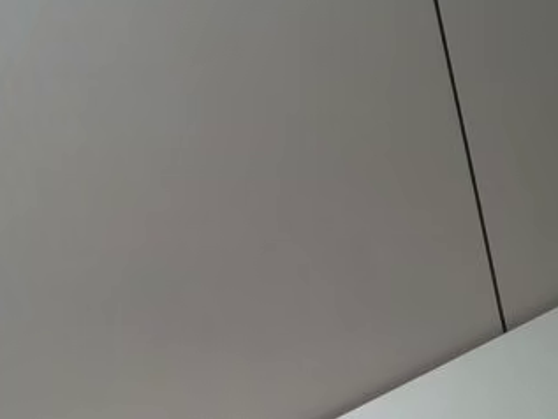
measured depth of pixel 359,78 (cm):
58.1
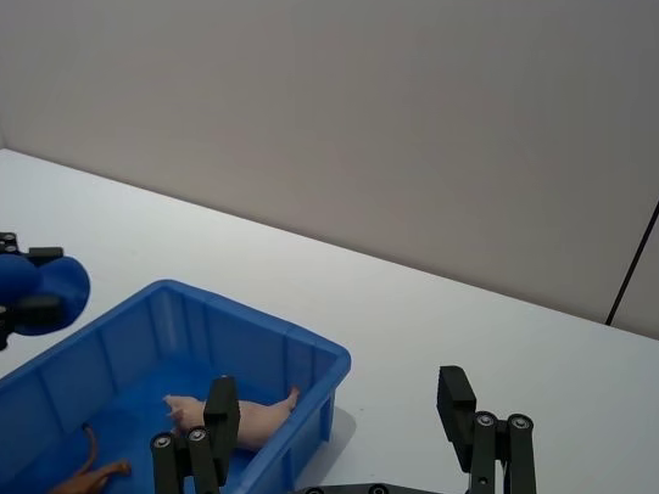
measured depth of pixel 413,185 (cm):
51.5
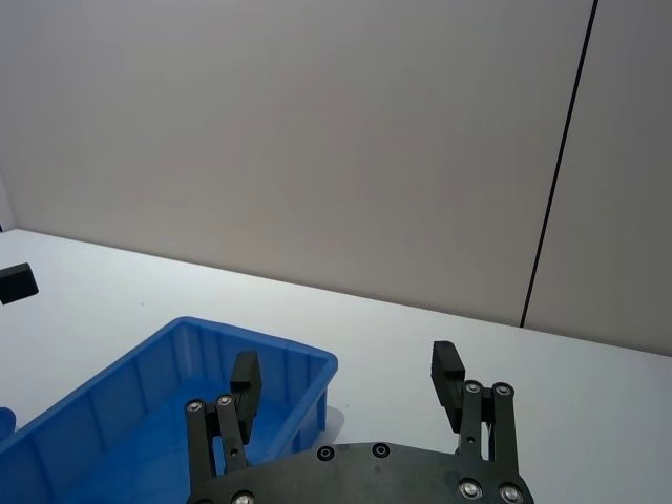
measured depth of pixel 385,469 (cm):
9.9
